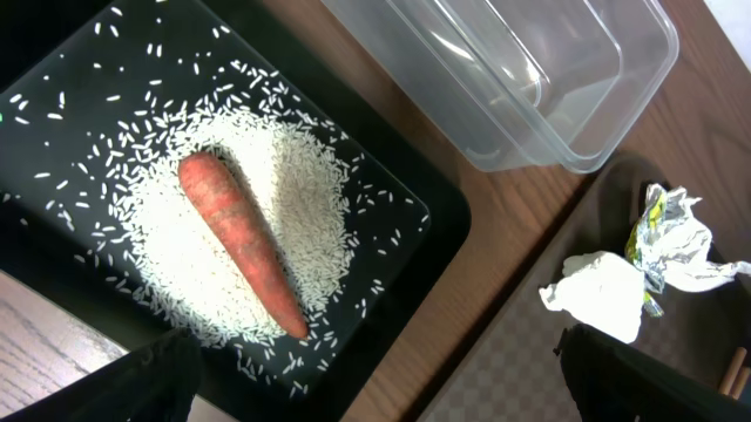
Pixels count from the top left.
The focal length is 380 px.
To center on the black tray at (35, 253), the arm must translate left.
The distance between the lens and the black tray at (35, 253) is 20.5 cm.
